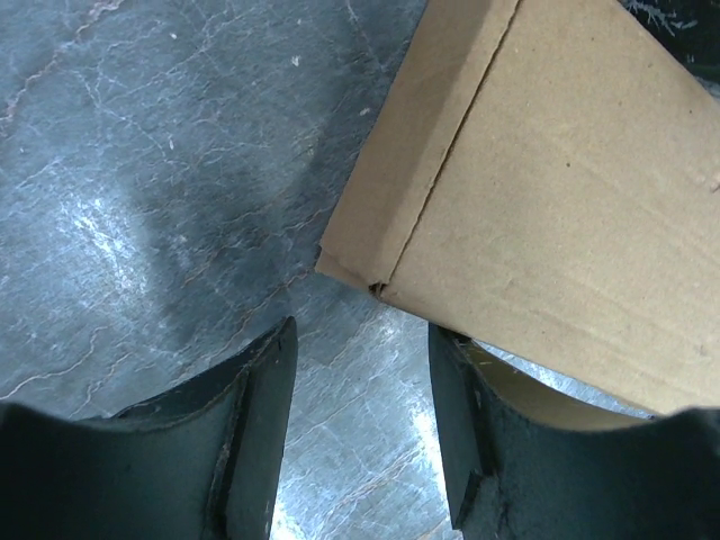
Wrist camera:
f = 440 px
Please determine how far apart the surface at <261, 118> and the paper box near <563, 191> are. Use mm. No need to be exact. 90
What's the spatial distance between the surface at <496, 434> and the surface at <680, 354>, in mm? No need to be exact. 120
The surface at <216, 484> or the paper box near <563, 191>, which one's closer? surface at <216, 484>
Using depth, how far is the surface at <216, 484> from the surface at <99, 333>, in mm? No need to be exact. 84
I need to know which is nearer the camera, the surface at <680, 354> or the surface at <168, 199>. surface at <168, 199>
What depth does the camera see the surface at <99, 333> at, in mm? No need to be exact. 132
